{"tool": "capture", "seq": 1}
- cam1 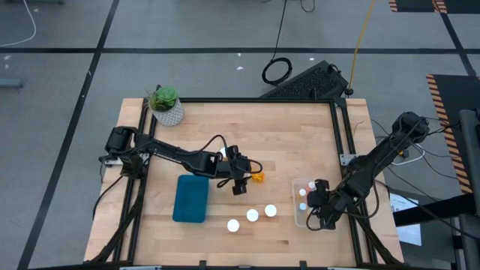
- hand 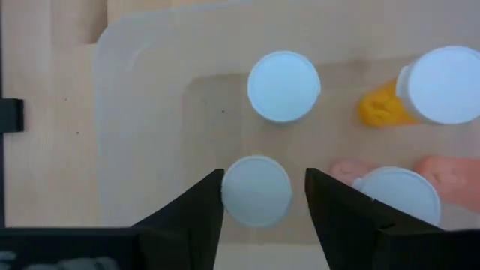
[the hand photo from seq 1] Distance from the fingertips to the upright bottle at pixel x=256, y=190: 18 mm.
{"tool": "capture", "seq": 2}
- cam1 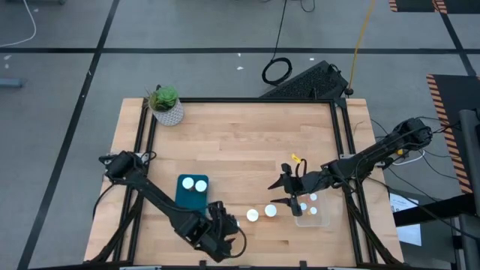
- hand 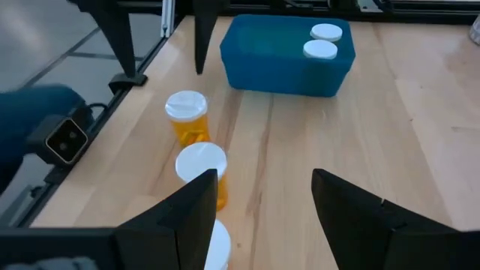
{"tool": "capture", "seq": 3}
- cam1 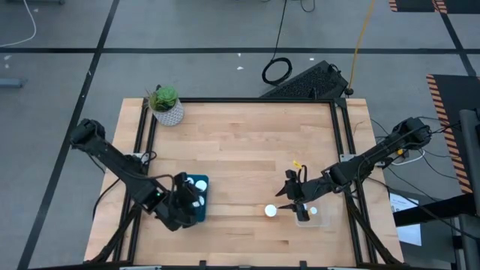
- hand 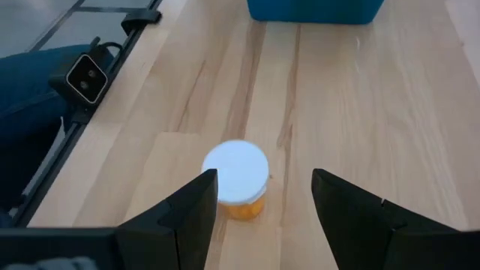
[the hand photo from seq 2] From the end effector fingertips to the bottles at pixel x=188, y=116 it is 164 mm.
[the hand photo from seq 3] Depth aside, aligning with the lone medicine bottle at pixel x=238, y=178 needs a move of 13 mm left and 25 mm down.
